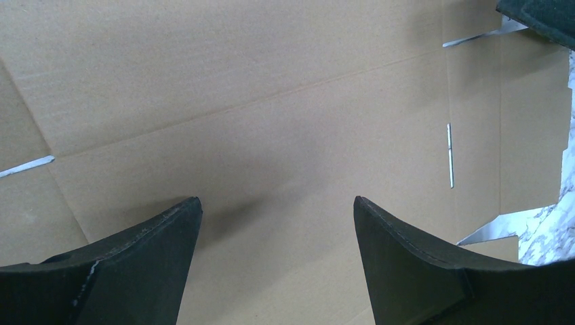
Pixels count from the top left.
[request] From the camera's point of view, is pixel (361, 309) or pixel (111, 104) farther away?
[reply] pixel (361, 309)
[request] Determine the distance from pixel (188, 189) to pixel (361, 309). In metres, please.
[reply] 0.171
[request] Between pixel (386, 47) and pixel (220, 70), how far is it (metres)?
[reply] 0.116
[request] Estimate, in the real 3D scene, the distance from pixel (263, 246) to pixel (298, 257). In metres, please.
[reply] 0.028
